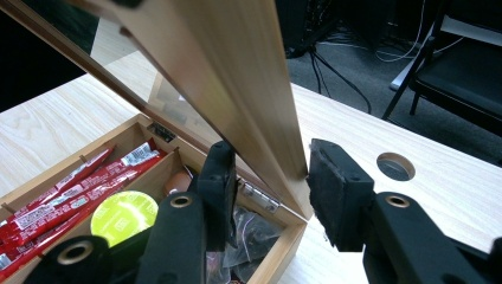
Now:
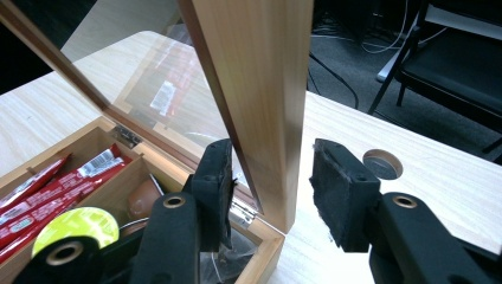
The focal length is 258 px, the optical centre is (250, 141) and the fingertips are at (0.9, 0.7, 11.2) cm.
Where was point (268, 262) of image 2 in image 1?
[289, 247]
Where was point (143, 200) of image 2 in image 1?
[178, 188]
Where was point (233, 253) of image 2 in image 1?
[260, 237]
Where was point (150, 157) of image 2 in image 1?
[185, 151]
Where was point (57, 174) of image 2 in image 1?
[104, 162]
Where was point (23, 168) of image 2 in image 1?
[76, 156]
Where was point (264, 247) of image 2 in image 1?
[288, 232]
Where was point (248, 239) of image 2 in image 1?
[273, 225]
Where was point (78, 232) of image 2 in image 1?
[126, 212]
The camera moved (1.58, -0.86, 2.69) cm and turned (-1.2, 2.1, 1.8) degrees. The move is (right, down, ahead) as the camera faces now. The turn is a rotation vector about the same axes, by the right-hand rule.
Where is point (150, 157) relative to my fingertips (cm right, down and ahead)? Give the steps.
Match in image 1: (185, 151)
Lens distortion: small
Corrected for the turn = (185, 151) rotated by (1.2, -2.1, -1.8) degrees = (175, 148)
Parallax in x = 175 - 150 = 25 px
Pixels from centre = 175 - 250 = -75 px
Depth = (focal length * move right - pixels from centre * move ahead) / parallax = (258 * 1.58 - (-75) * 2.69) / 25 = (407.64 - (-201.75)) / 25 = 609.39 / 25 = 24.4 cm
Right of the camera = (x - centre x) * depth / focal length = (150 - 250) * 24.4 / 258 = -9.5 cm
Down from the camera = (y - centre y) * depth / focal length = (157 - 141) * 24.4 / 258 = 1.5 cm
From the fingertips = (right, down, depth) - fingertips = (-9.5, 1.5, 24.4) - (0.9, 0.7, 11.2) = (-10.4, 0.8, 13.2) cm
Between the fingers? no
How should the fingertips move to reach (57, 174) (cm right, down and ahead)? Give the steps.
Match in image 1: (104, 162)
Lens distortion: small
Corrected for the turn = (104, 162) rotated by (1.2, -2.1, -1.8) degrees = (92, 162)
Parallax in x = 92 - 57 = 35 px
Pixels from centre = 92 - 250 = -158 px
Depth = (focal length * move right - pixels from centre * move ahead) / parallax = (258 * 1.58 - (-158) * 2.69) / 35 = (407.64 - (-425.02)) / 35 = 832.66 / 35 = 23.8 cm
Right of the camera ~ -18.0 cm
Down from the camera ~ 3.1 cm
From the fingertips = (right, down, depth) - fingertips = (-18.0, 3.1, 23.8) - (0.9, 0.7, 11.2) = (-18.9, 2.4, 12.6) cm
Between the fingers? no
